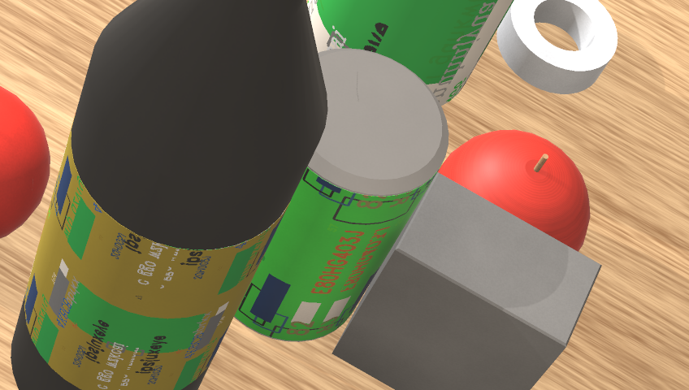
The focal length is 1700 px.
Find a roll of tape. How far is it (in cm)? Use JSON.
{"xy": [550, 58], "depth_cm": 81.0}
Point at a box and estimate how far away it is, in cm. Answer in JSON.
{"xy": [467, 299], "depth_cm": 64.3}
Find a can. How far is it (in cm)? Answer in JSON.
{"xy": [348, 197], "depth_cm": 61.3}
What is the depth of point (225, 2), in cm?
47.5
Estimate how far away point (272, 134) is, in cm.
50.6
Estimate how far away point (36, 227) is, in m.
0.70
